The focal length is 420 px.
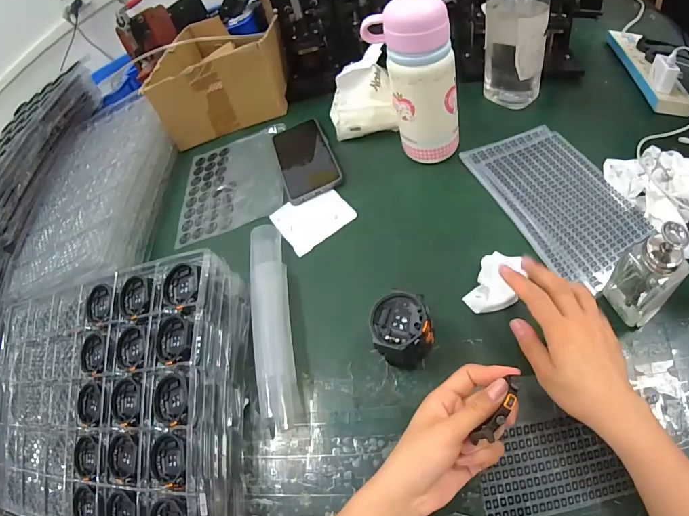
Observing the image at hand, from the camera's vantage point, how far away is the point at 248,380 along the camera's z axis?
411mm

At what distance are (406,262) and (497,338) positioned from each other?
130 millimetres

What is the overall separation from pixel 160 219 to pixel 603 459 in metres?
0.65

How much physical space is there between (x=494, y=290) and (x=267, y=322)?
0.762 feet

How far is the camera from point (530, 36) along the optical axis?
1.453ft

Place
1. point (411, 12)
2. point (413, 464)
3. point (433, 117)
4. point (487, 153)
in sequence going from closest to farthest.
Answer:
point (413, 464) → point (411, 12) → point (433, 117) → point (487, 153)

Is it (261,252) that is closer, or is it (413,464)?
(413,464)

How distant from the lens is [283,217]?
20.75 inches

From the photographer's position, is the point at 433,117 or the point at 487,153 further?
the point at 487,153

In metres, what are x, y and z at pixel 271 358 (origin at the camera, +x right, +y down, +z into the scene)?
(-0.073, 0.094, 0.395)

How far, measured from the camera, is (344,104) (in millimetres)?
547

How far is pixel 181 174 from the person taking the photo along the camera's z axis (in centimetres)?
65.7

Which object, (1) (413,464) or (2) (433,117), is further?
(2) (433,117)

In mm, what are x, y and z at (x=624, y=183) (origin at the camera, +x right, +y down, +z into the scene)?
(334, -106, 423)

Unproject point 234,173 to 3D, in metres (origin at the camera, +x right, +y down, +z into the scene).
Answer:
(-0.172, -0.129, 0.611)

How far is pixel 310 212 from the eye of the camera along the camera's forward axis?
517 millimetres

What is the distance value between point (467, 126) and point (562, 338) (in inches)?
18.51

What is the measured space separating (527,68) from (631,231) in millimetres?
265

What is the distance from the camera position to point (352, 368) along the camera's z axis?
1.287 feet

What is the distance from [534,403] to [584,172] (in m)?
0.30

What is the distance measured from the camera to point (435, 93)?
0.42 m

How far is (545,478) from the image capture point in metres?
0.28

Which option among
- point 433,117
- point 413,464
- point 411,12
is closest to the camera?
point 413,464
